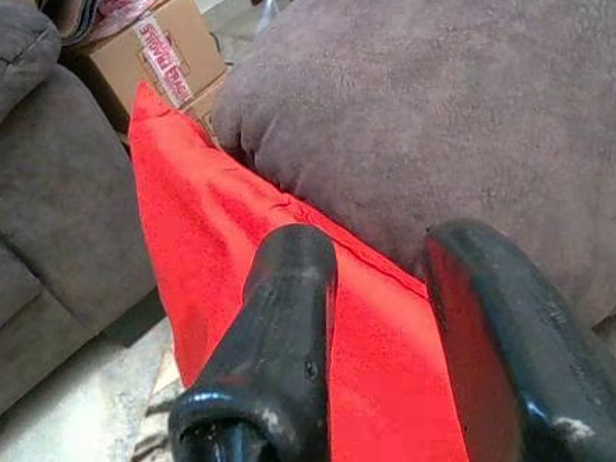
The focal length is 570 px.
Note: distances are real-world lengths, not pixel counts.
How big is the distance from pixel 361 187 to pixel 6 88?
1.955 feet

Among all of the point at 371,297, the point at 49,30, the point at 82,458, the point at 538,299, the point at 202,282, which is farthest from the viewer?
the point at 82,458

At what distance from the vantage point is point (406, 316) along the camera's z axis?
8.74 inches

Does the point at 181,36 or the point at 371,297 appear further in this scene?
the point at 181,36

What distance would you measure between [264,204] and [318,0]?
5.67 inches

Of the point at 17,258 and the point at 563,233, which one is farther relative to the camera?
the point at 17,258

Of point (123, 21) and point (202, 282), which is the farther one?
point (123, 21)

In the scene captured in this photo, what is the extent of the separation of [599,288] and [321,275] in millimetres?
234

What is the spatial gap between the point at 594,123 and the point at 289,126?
150mm

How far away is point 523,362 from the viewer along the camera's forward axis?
0.063 metres

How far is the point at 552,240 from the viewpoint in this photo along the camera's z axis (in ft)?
0.832

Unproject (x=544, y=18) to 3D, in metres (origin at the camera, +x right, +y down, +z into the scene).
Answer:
(0.118, -0.106, 0.276)

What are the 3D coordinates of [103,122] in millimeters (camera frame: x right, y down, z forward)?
(-298, -159, 817)

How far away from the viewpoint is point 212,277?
1.015 feet

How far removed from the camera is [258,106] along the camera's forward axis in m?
0.316

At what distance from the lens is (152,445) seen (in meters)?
0.850

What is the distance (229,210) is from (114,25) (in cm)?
78.0

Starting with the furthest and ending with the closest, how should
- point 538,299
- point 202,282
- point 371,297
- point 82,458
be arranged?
point 82,458
point 202,282
point 371,297
point 538,299

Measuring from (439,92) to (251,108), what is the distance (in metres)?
0.110

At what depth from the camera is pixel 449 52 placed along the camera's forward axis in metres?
0.272

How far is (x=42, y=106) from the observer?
749mm

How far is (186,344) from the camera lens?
0.388m

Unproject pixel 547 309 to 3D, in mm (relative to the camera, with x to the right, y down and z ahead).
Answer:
(29, 10, 69)
